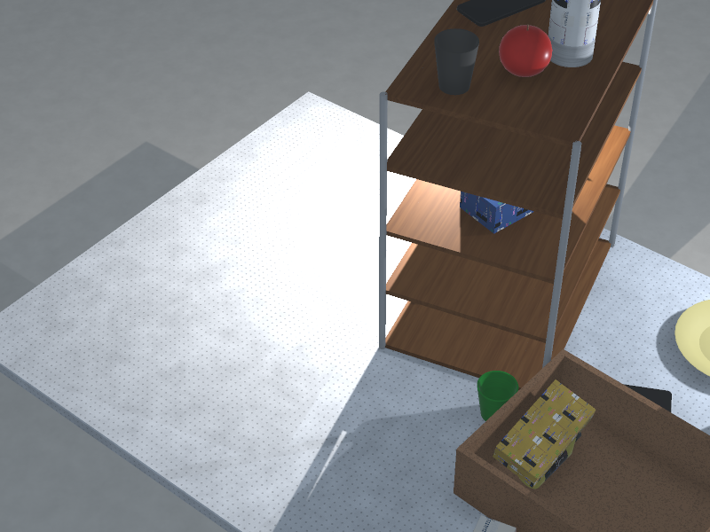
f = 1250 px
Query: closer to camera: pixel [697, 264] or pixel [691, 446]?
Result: pixel [691, 446]
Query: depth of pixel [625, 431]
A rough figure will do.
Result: approx. 2.2 metres
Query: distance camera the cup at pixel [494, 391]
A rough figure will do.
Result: approx. 2.3 metres
